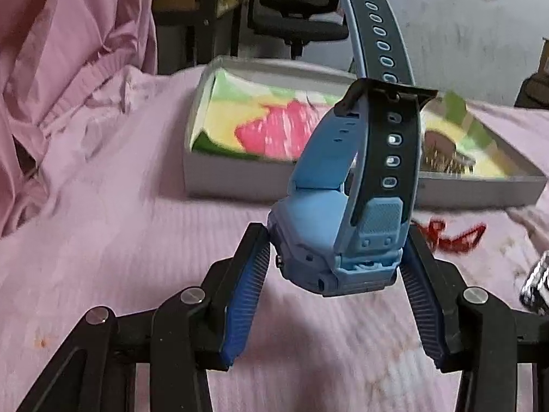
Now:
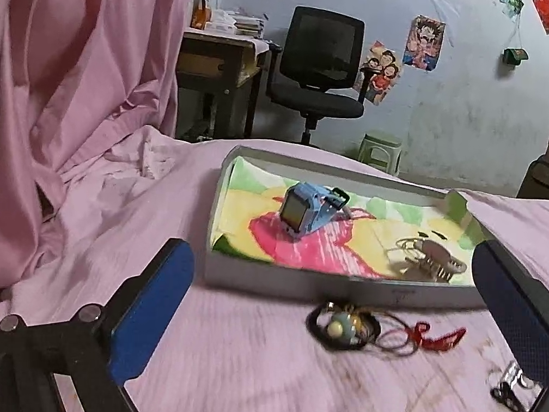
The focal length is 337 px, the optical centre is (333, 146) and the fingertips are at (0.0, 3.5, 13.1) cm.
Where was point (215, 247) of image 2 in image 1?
[195, 147]
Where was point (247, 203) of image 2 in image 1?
[231, 111]
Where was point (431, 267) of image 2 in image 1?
[437, 160]
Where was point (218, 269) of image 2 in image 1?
[200, 173]
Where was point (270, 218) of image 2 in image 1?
[258, 125]
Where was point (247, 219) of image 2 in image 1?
[232, 126]
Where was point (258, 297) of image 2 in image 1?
[248, 204]
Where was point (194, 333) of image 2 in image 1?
[177, 249]
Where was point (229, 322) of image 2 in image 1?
[217, 233]
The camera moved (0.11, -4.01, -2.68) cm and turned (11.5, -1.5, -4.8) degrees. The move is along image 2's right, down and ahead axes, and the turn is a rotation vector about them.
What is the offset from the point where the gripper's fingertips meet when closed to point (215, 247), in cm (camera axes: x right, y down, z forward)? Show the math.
Match in image 1: (195, 147)
Lens distortion: too large to triangulate
Estimated depth ≈ 22.7 cm
Right of the camera ≈ -8.5 cm
Down from the camera ≈ 7.4 cm
Offset = (right, down, depth) − fingertips = (-8.5, 7.4, 22.7) − (0.0, 3.5, 13.1) = (-8.5, 3.9, 9.6) cm
Would closing now pinch that exact spot? no
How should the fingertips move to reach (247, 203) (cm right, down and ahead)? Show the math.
Match in image 1: (231, 111)
Lens distortion: too large to triangulate
Estimated depth ≈ 37.3 cm
Right of the camera ≈ -9.8 cm
Down from the camera ≈ 6.5 cm
Offset = (right, down, depth) − fingertips = (-9.8, 6.5, 37.3) − (0.0, 3.5, 13.1) = (-9.8, 3.0, 24.2) cm
Would closing now pinch that exact spot? no
